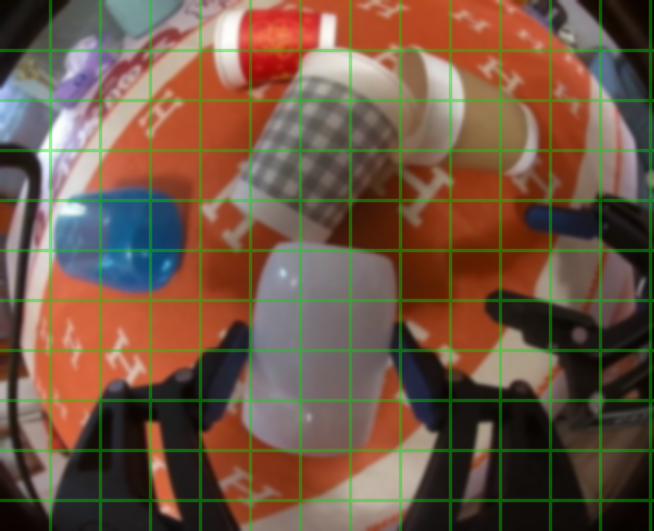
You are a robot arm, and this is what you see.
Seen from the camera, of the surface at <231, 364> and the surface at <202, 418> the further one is the surface at <231, 364>.
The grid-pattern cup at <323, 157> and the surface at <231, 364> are 0.09 metres apart.
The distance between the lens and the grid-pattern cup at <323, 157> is 0.10 metres.
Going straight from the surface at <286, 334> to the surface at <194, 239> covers 0.11 metres.
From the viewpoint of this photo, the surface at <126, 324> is 0.16 metres away.
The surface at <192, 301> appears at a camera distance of 0.16 metres.
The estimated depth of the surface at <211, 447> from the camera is 0.14 metres.
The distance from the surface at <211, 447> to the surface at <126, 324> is 0.12 metres.
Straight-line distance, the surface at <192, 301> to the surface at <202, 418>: 0.11 metres.
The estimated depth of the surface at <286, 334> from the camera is 0.09 metres.
